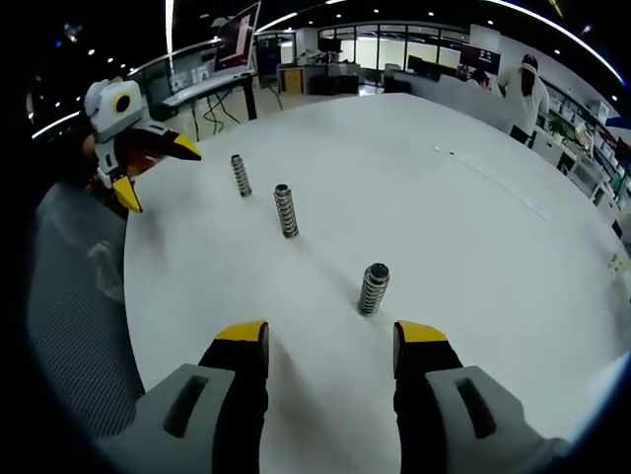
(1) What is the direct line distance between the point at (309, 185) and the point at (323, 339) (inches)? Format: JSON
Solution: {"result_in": 8}
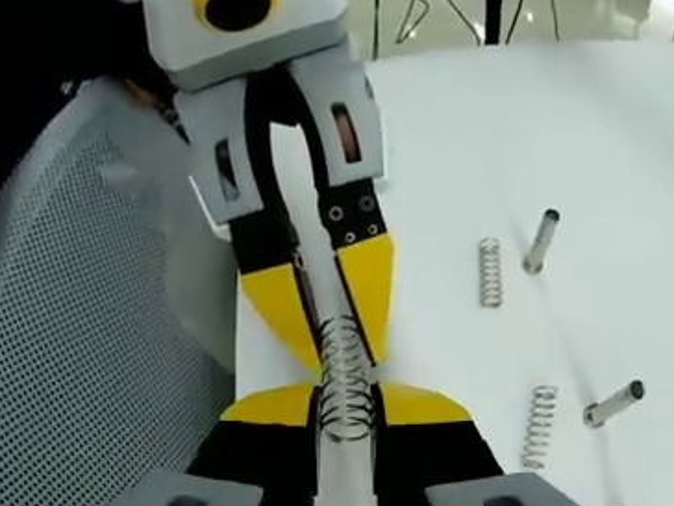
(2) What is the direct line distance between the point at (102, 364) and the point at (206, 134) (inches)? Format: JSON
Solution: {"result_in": 6}
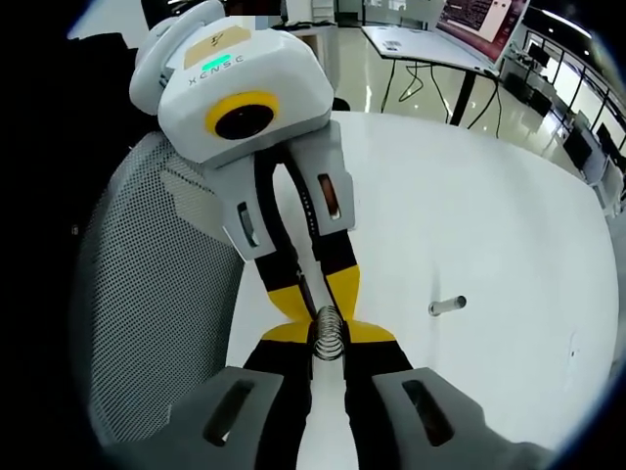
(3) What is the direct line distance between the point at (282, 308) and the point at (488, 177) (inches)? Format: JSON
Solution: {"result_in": 15}
